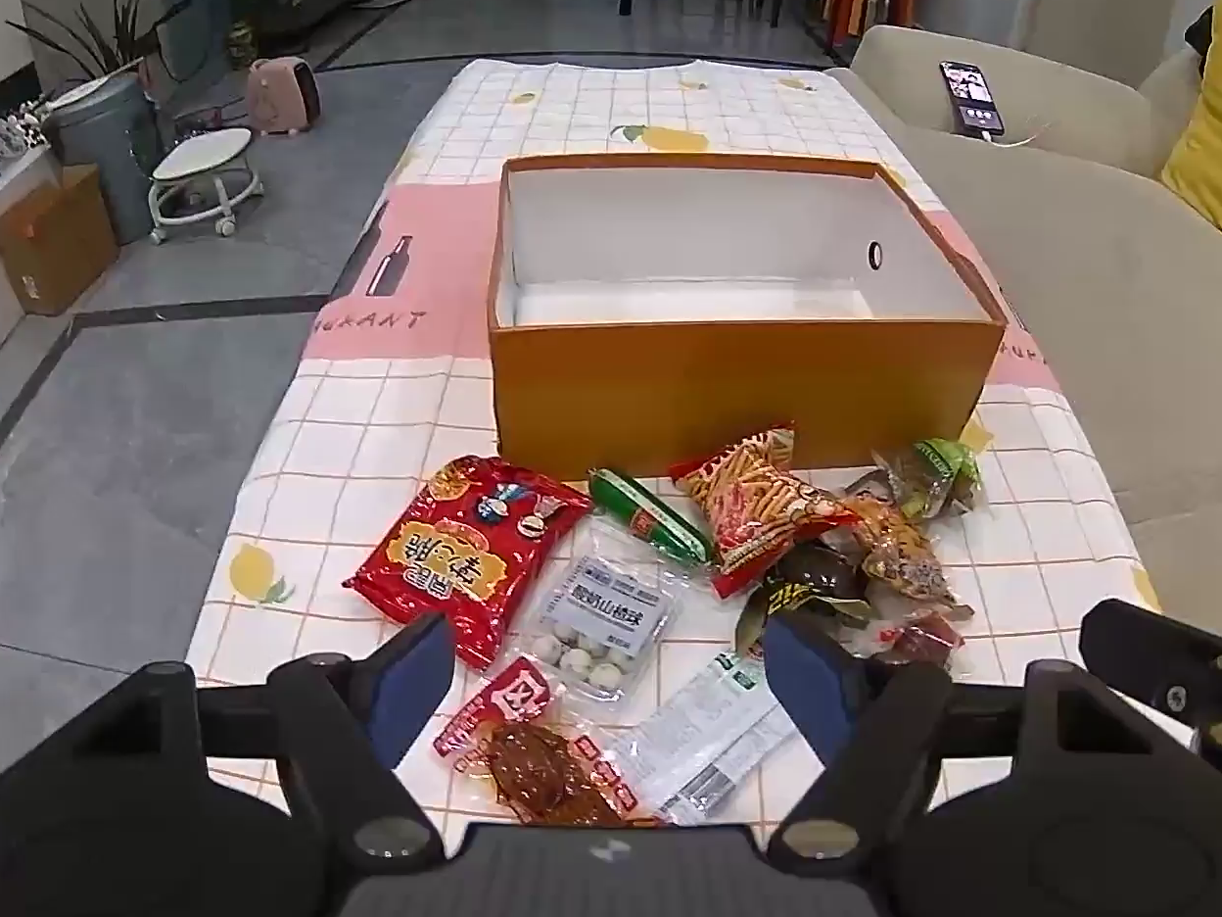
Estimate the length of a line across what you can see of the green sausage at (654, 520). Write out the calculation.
Real size ≈ 8.6 cm
Endpoints: (588, 477), (712, 559)
Size in the image = sqrt((712 - 588)^2 + (559 - 477)^2) = 149 px
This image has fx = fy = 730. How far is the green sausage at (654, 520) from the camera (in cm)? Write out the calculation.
Depth = focal length * real size / size in the image = 730 * 8.6 / 149 = 42.1 cm
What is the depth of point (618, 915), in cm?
5.0
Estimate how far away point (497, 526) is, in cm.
38.6
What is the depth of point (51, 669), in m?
0.72
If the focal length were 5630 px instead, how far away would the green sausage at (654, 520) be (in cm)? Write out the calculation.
Depth = focal length * real size / size in the image = 5630 * 8.6 / 149 = 325.0 cm
